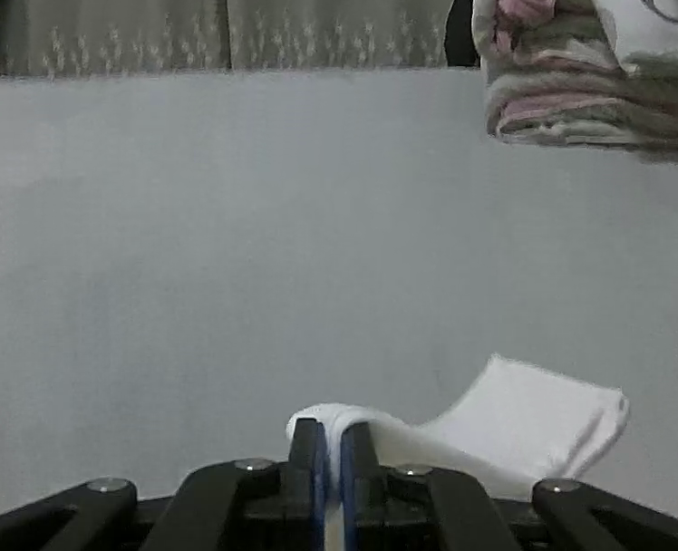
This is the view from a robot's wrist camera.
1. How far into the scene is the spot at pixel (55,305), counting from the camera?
49.1cm.
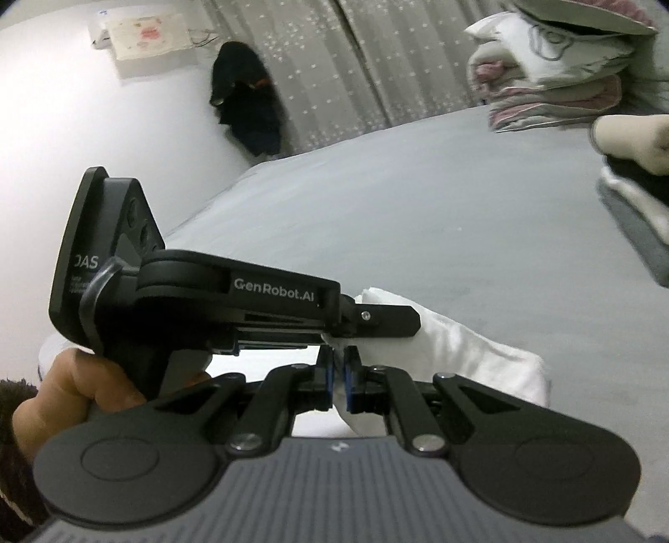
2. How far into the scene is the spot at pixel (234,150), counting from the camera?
236.8cm.
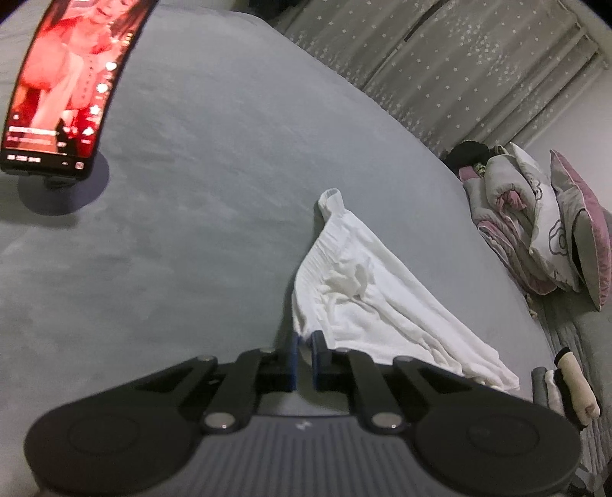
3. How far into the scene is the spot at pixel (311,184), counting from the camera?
35.2cm.
